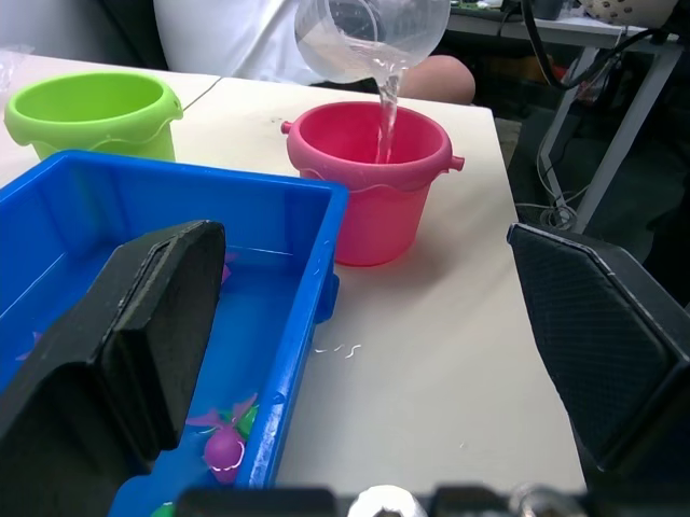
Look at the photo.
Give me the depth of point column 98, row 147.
I'd estimate 0.283 m.

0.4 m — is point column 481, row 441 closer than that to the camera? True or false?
True

